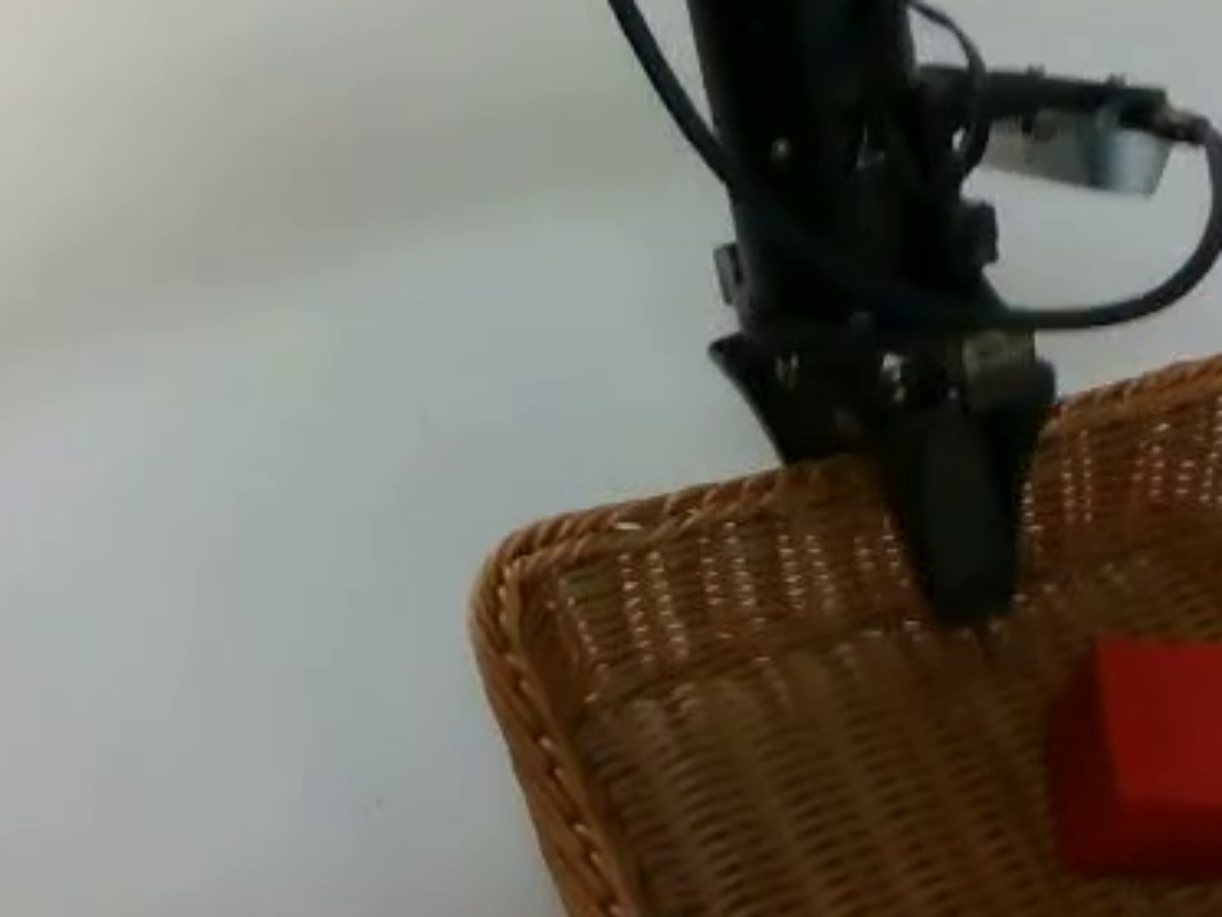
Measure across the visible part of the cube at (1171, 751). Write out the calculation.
True size ~ 6.8 cm
Opposite edges: (1171, 639), (1171, 879)
Apparent size = 879 - 639 = 240 px
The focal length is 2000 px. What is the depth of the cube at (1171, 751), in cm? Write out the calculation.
Depth = focal length * true size / apparent size = 2000 * 6.8 / 240 = 56.7 cm
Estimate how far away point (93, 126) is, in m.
0.751
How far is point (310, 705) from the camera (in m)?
0.603
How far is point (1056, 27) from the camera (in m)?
0.842
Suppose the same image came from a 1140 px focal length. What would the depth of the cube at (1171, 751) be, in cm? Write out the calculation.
Depth = focal length * true size / apparent size = 1140 * 6.8 / 240 = 32.3 cm
